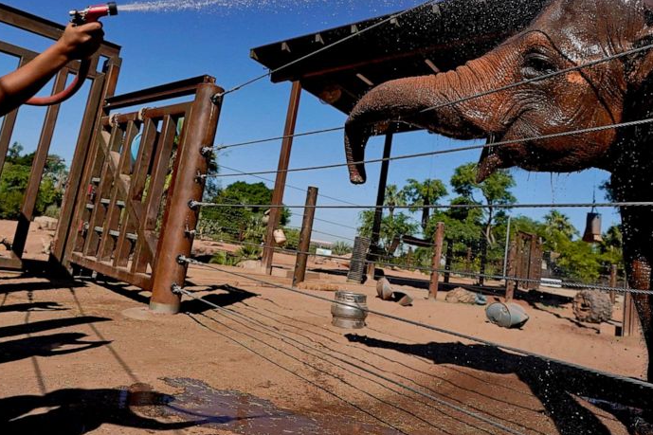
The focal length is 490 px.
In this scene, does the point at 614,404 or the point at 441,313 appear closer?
the point at 614,404

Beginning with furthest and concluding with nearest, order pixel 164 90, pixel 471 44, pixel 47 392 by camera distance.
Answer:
1. pixel 471 44
2. pixel 164 90
3. pixel 47 392

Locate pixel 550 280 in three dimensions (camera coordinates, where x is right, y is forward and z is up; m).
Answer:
(0.92, 2.12, -0.26)

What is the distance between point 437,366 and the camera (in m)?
3.98

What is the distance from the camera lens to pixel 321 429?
7.06 feet

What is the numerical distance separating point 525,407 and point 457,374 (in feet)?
2.30

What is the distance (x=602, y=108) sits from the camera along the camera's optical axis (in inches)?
115

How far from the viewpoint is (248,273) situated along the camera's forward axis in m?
10.9

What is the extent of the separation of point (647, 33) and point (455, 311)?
24.7ft

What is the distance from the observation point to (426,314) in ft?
27.9

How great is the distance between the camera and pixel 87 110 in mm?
6253

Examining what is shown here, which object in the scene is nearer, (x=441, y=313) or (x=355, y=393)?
(x=355, y=393)

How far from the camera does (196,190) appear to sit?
4.37m

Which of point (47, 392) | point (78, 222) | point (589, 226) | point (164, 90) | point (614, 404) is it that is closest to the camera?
point (47, 392)

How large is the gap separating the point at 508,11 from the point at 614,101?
6137 millimetres

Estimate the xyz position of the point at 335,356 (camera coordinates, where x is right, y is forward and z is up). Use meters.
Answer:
(0.06, 3.66, -1.02)

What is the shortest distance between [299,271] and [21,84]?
8.41 m

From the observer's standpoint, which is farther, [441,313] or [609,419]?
[441,313]

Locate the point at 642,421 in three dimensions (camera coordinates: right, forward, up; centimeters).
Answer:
(173, 287, -112)

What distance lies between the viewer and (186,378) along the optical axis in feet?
8.42

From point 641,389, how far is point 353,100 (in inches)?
406

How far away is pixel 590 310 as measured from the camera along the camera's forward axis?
12173 mm

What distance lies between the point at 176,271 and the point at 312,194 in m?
6.78
